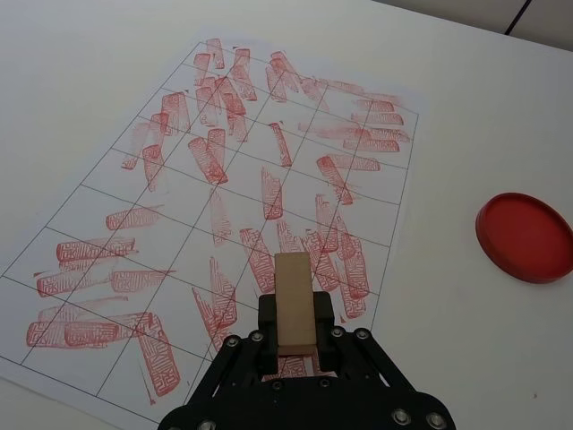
what depth is the stamp located at (296, 302) at
Give it in m. Format: JSON Answer: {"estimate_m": 0.16}
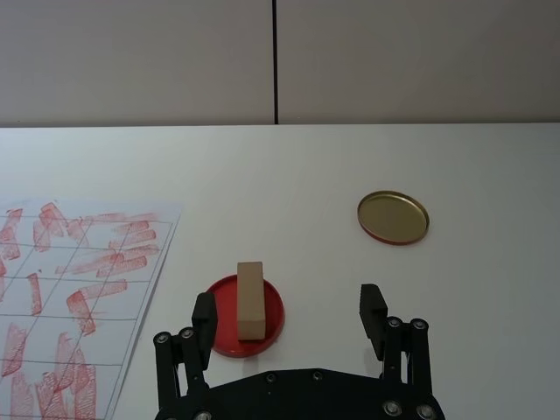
what depth is the brass-coloured disc located at (393, 218) at
Give it in m. Format: JSON Answer: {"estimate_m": 0.33}
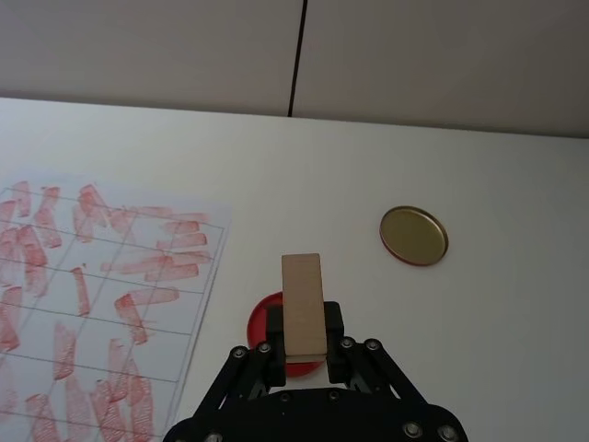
what depth is the stamp located at (301, 303) at
Give it in m. Format: JSON Answer: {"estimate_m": 0.16}
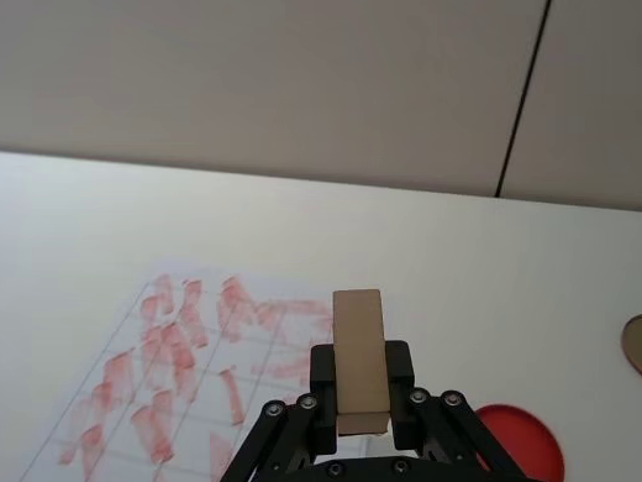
what depth is the spot at (178, 43) at
Give it in m. Format: JSON Answer: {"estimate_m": 0.43}
